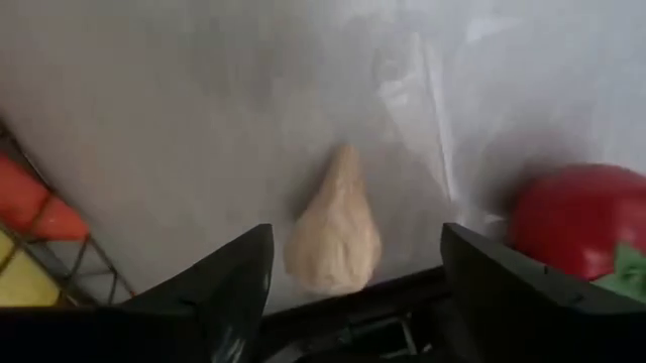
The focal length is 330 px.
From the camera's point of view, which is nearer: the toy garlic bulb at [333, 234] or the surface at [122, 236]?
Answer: The toy garlic bulb at [333, 234] is closer to the camera.
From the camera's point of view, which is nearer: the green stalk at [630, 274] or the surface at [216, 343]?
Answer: The surface at [216, 343] is closer to the camera.
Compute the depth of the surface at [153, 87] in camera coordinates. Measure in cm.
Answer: Around 13.6 cm.
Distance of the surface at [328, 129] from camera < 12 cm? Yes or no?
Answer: No
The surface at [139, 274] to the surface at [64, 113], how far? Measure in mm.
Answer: Somewhere around 103 mm.
